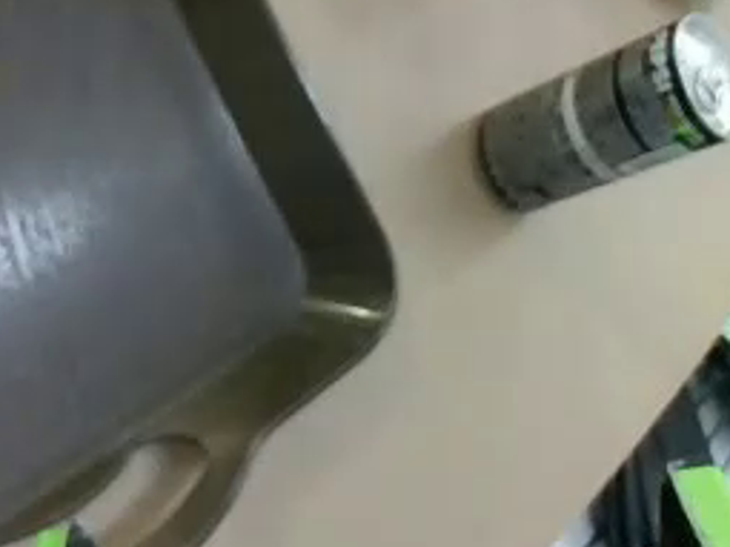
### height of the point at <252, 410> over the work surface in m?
about 0.019 m

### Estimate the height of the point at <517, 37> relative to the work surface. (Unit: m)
about 0.000 m

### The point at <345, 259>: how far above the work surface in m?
about 0.016 m

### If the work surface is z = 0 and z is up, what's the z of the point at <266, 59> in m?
about 0.023 m

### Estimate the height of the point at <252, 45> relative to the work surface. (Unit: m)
about 0.021 m

